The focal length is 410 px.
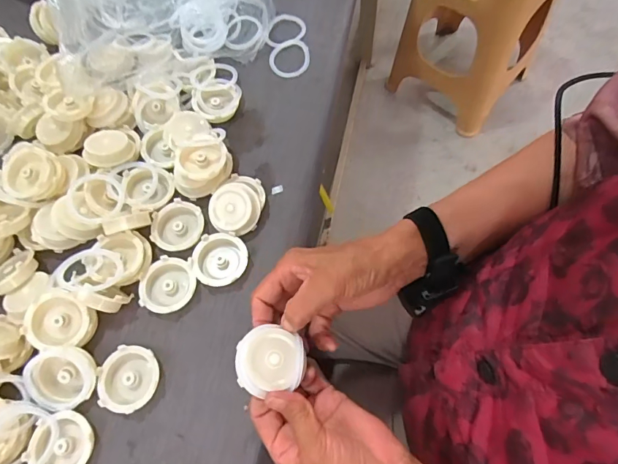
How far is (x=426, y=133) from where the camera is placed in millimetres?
1315

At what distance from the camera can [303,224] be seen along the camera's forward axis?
1.587 feet

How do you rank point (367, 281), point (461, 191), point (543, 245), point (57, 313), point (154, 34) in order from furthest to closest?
point (154, 34)
point (57, 313)
point (461, 191)
point (367, 281)
point (543, 245)

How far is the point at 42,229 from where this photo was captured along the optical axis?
44.9cm

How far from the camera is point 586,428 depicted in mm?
206

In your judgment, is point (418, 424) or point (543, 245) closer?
point (543, 245)

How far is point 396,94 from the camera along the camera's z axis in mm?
1385

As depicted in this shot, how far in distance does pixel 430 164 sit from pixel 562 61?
1.896 feet

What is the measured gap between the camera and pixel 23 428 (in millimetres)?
379

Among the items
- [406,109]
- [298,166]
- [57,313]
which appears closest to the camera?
[57,313]

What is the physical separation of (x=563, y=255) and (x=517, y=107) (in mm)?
1262

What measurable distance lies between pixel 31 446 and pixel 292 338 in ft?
0.868

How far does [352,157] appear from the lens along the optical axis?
1.271 meters

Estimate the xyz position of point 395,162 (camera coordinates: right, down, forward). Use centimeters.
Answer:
(26.7, -21.5, 127.7)

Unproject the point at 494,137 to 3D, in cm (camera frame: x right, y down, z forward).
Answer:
(58.6, -29.8, 130.5)

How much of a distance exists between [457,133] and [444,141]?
0.207ft

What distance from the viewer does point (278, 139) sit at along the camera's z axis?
51.8 cm

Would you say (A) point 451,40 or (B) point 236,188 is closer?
(B) point 236,188

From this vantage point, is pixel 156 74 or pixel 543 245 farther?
pixel 156 74

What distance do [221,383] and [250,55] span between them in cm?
41.9

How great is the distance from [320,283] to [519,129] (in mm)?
1238

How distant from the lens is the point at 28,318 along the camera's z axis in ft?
1.326

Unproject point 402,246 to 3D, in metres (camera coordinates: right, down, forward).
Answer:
(0.078, 0.012, 0.343)
